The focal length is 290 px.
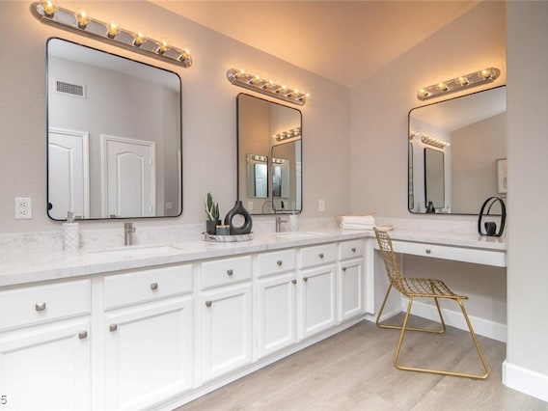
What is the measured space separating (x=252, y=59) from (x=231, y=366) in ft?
7.83

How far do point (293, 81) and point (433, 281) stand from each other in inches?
86.3

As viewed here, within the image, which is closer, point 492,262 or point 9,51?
point 9,51

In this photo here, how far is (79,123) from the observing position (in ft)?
5.49

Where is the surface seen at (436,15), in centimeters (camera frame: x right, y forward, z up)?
(140, 258, 164)

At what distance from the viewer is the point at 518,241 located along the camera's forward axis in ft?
6.02

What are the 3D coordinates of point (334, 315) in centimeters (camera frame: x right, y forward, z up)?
(49, 239, -89)

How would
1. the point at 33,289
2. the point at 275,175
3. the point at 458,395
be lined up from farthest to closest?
the point at 275,175 → the point at 458,395 → the point at 33,289

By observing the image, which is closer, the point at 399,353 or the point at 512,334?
the point at 512,334

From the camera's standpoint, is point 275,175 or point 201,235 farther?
point 275,175

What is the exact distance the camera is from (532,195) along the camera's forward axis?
178 centimetres

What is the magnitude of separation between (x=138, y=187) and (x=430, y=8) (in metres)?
2.74

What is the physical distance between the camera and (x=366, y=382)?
1854 mm

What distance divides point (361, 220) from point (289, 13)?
72.8 inches

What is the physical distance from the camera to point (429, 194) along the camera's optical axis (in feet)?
9.34

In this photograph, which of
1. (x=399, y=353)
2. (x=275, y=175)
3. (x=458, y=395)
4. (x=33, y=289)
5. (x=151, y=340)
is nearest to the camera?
(x=33, y=289)

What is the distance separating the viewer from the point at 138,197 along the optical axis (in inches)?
74.8

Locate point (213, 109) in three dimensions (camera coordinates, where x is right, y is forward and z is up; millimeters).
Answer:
(-483, 2288, 763)

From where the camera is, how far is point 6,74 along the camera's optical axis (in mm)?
1474

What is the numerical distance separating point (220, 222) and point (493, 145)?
2.30 m

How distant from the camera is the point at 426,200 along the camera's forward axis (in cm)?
286

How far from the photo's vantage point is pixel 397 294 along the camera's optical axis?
300 cm

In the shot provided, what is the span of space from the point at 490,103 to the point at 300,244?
6.61 feet
